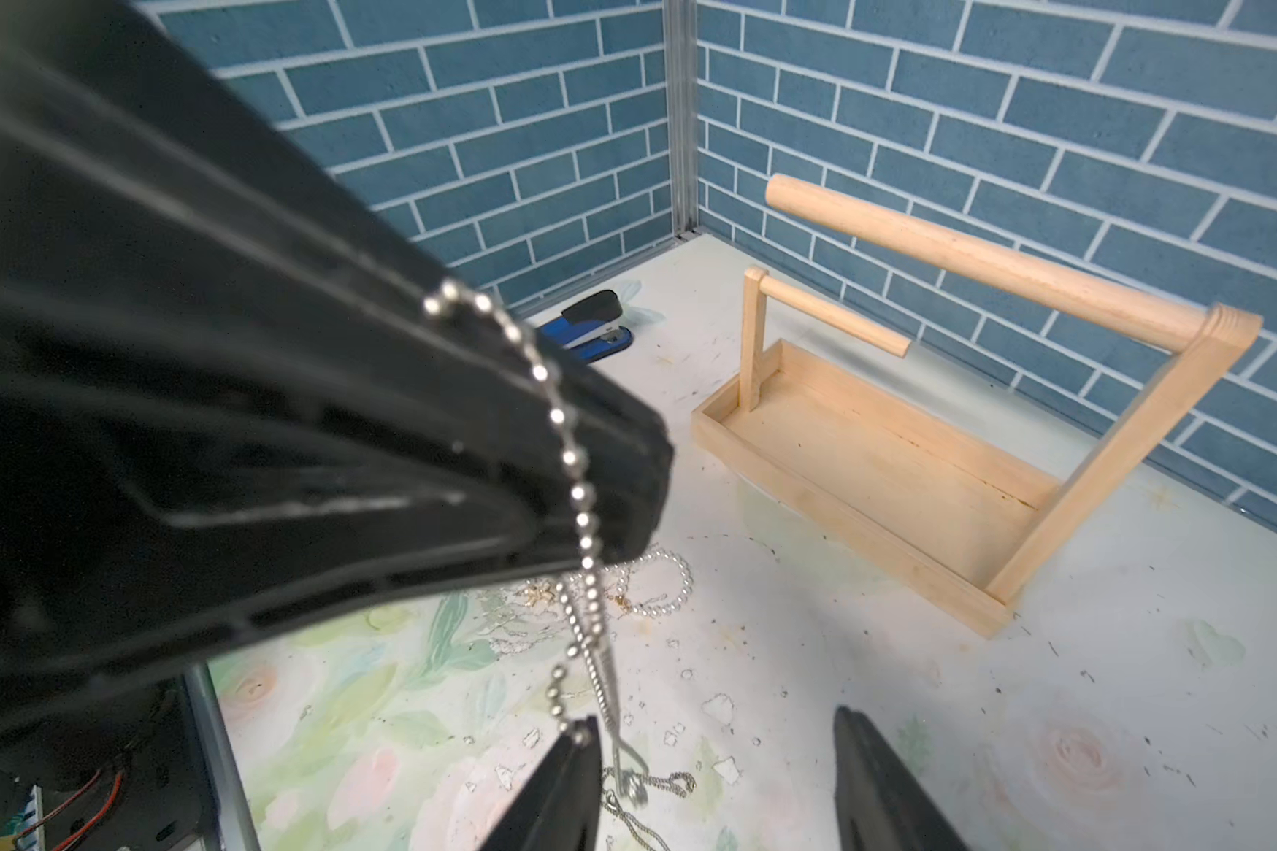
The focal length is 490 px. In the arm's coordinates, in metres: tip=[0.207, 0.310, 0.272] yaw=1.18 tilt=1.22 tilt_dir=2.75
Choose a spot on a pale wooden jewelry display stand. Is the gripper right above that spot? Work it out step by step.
Pale wooden jewelry display stand: pixel (957, 518)
Where the gripper would land: below the picture
Gap right in the picture: about 0.227 m
Gap up in the picture: about 0.244 m
Picture right, in the arm's axes = (cos(yaw), sin(yaw)) = (cos(1.18), sin(1.18)) = (0.381, 0.925)
Picture up, in the arm's axes = (-sin(yaw), cos(yaw)) = (-0.925, 0.381)
Move = gap right * picture right + gap up * picture up = 0.227 * (0.381, 0.925) + 0.244 * (-0.925, 0.381) = (-0.139, 0.303) m
Goal = tip + move = (0.207, 0.310) + (-0.139, 0.303) = (0.068, 0.613) m
Length of the move = sqrt((-0.139)^2 + 0.303^2) = 0.333 m
Lined up (within 0.02 m)? 0.333 >= 0.02, so no
